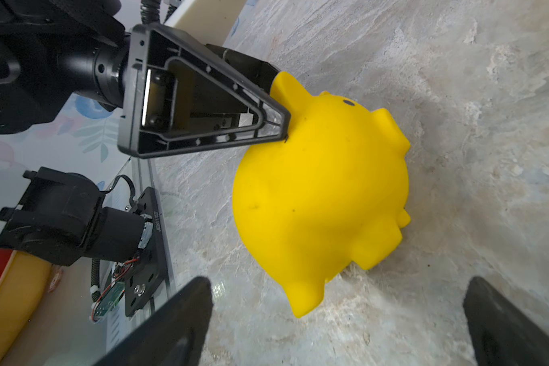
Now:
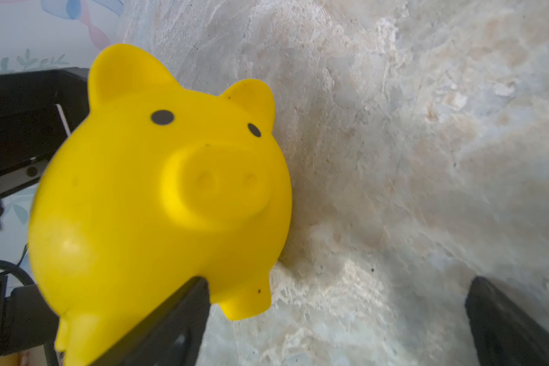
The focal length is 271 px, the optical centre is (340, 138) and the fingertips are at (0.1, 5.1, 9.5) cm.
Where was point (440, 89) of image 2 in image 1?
[504, 159]
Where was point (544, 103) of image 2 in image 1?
out of view
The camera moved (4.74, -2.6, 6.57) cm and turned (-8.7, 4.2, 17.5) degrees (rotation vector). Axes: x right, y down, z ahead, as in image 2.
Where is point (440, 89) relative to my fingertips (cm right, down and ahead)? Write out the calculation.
Same point in image 1: (504, 159)
Lens distortion: small
With the camera's turn undone = (504, 159) rotated by (8.7, -4.2, -17.5) degrees = (473, 72)
Parallax in x = 473 − 440 = 33 px
Pixels from centre = 473 − 340 = 133 px
Depth = (focal length × move right − pixels from centre × move ahead) ÷ parallax = (271 × 4.74 − 133 × 6.57) ÷ 33 = (1284.54 − 873.81) ÷ 33 = 410.73 ÷ 33 = 12.4 cm
Right of the camera = (x − centre x) × depth ÷ focal length = (440 − 340) × 12.4 ÷ 271 = 4.6 cm
Down from the camera = (y − centre y) × depth ÷ focal length = (89 − 138) × 12.4 ÷ 271 = -2.2 cm
Offset = (right, down, depth) − fingertips = (4.6, -2.2, 12.4) − (0.1, 5.1, 9.5) = (4.5, -7.3, 2.9) cm
Is that point where the fingertips would close? no
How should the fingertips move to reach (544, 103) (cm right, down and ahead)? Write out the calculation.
Same point in image 1: out of view, so can't triangulate
Estimated depth ≈ 9.8 cm
Right of the camera = (x − centre x) × depth ÷ focal length = (544 − 340) × 9.8 ÷ 271 = 7.4 cm
Down from the camera = (y − centre y) × depth ÷ focal length = (103 − 138) × 9.8 ÷ 271 = -1.3 cm
Offset = (right, down, depth) − fingertips = (7.4, -1.3, 9.8) − (0.1, 5.1, 9.5) = (7.3, -6.4, 0.3) cm
Is that point where the fingertips would close? no
